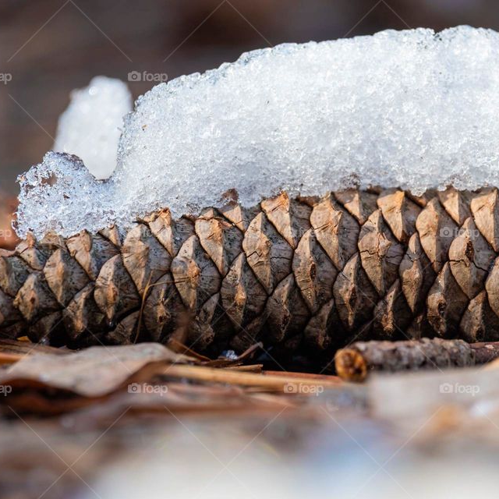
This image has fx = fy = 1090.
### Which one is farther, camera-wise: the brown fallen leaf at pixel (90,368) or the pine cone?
The pine cone.

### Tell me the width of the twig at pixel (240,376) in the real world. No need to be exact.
2 mm.

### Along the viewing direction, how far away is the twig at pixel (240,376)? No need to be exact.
162 mm.

